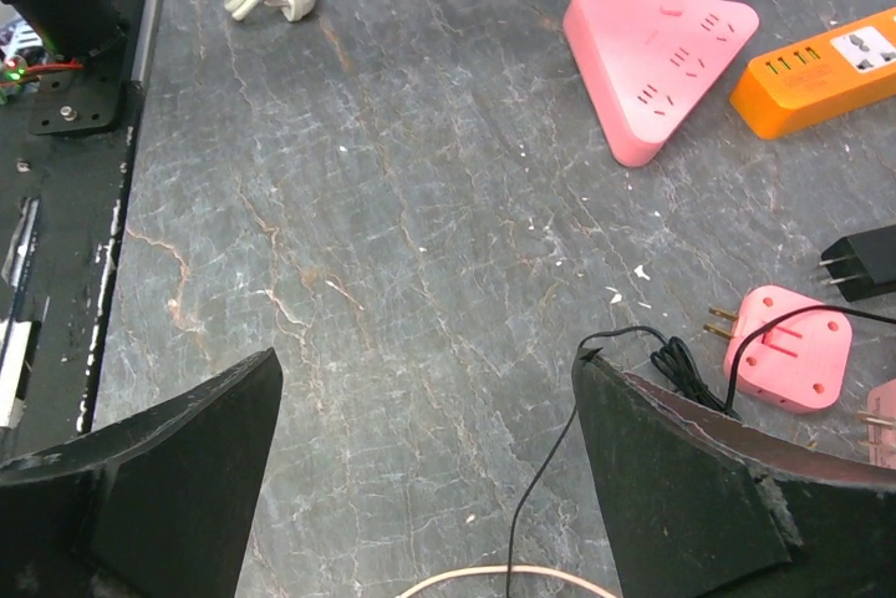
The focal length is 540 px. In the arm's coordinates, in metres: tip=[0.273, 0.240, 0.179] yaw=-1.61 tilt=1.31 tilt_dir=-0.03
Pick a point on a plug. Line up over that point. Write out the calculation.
Plug: at (882, 261)
Going straight down, the gripper lands at: (441, 454)
Offset right in the picture: about 0.255 m
Offset up in the picture: about 0.102 m
Picture right, in the arm's axes = (cos(yaw), sin(yaw)) = (cos(-1.61), sin(-1.61)) = (-0.039, -0.999)
Picture up, in the arm's axes = (-sin(yaw), cos(yaw)) = (0.999, -0.039)
Move = offset right * picture right + offset up * picture up = 0.255 * (-0.039, -0.999) + 0.102 * (0.999, -0.039) = (0.092, -0.259) m
New position = tip + move = (0.273, 0.240) + (0.092, -0.259) = (0.365, -0.019) m
Distance to move = sqrt(0.092^2 + (-0.259)^2) = 0.275 m
Lined up before the move (within 0.02 m)? 0.275 >= 0.02, so no
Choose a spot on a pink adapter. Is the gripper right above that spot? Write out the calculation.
Pink adapter: at (656, 46)
Going straight down, the gripper lands at: (441, 454)
Offset right in the picture: about 0.150 m
Offset up in the picture: about 0.265 m
Picture right, in the arm's axes = (cos(yaw), sin(yaw)) = (cos(-1.61), sin(-1.61)) = (-0.039, -0.999)
Picture up, in the arm's axes = (-sin(yaw), cos(yaw)) = (0.999, -0.039)
Move = offset right * picture right + offset up * picture up = 0.150 * (-0.039, -0.999) + 0.265 * (0.999, -0.039) = (0.259, -0.160) m
New position = tip + move = (0.273, 0.240) + (0.259, -0.160) = (0.532, 0.080) m
Distance to move = sqrt(0.259^2 + (-0.160)^2) = 0.304 m
Lined up (within 0.02 m)? 0.304 >= 0.02, so no
